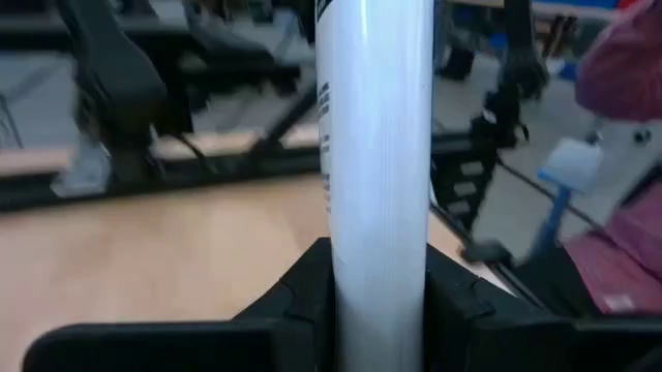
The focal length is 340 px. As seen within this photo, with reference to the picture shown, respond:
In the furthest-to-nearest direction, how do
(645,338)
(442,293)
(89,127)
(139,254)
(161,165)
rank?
1. (161,165)
2. (89,127)
3. (139,254)
4. (442,293)
5. (645,338)

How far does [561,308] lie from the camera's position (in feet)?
1.090

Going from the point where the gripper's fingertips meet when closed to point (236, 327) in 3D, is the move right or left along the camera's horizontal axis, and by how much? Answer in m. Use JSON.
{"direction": "left", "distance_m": 0.020}

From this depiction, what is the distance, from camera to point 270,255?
35.1 cm

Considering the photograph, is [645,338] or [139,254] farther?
[139,254]

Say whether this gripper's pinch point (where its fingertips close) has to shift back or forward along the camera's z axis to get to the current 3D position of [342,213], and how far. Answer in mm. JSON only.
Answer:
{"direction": "back", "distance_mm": 35}

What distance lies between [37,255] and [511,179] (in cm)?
233.5

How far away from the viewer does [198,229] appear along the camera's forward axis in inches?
14.87

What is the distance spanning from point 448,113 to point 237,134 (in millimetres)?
2736

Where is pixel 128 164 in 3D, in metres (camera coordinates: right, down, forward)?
(-0.266, -0.032, 0.431)

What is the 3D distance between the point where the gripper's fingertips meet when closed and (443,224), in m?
0.329

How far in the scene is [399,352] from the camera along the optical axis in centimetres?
7.5

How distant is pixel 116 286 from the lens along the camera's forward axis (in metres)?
0.304

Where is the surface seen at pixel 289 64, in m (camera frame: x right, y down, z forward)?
(-0.111, -0.311, 0.831)

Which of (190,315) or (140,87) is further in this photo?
(140,87)

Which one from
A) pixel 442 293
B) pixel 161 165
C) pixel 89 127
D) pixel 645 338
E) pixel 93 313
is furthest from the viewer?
pixel 161 165

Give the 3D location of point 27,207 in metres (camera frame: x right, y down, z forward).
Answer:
(-0.350, 0.020, 0.378)

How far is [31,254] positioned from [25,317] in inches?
3.33

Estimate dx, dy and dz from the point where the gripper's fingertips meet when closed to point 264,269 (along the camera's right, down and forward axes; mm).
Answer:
(-80, 61, 225)

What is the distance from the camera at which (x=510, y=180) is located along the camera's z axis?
2.145 meters

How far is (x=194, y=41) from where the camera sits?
2.458ft

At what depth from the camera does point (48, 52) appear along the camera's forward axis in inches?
25.97

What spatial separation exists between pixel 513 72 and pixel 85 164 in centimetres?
63.1

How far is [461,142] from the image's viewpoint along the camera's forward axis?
58.8 cm

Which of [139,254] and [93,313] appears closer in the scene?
[93,313]

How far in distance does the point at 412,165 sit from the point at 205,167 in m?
0.432
